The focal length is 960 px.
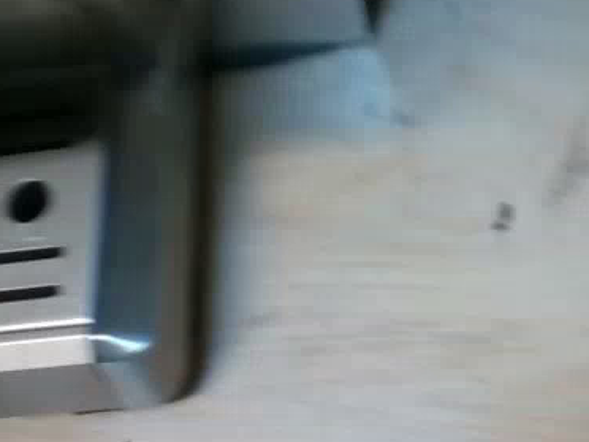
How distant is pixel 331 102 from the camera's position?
45.7cm

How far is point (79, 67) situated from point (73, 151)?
0.041 m

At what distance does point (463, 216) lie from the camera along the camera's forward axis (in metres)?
0.419

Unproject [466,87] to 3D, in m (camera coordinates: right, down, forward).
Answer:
(0.079, -0.061, 0.445)

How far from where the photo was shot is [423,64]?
0.454 m

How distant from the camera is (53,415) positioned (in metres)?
0.426

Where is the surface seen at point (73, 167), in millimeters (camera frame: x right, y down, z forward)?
(-89, -21, 406)

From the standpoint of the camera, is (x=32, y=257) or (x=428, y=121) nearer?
(x=32, y=257)

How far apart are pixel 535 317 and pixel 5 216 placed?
0.220m

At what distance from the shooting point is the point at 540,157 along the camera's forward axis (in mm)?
422

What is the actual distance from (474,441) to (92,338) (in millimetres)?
154

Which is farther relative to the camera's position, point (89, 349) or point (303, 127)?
point (303, 127)

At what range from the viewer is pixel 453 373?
39.1 centimetres

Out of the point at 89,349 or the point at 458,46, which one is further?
the point at 458,46

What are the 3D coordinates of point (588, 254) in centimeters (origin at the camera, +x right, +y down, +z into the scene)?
(12.3, 1.4, 39.9)

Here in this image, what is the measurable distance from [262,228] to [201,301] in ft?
0.139

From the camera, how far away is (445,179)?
42.8cm

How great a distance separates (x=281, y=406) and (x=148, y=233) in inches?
3.54

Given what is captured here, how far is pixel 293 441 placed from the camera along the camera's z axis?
0.395 m

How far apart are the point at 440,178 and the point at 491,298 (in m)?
0.062

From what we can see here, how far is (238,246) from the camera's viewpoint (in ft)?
1.433
